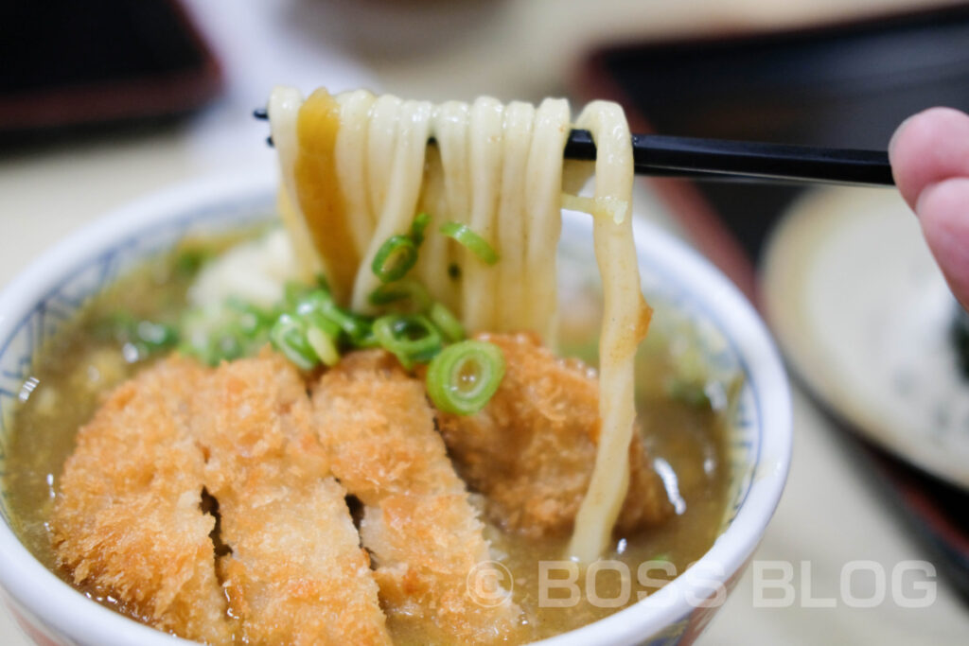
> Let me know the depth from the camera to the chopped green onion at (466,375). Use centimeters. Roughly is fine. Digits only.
24
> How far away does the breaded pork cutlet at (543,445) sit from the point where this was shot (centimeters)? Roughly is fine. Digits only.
24
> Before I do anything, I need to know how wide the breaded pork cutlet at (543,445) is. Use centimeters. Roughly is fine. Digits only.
3
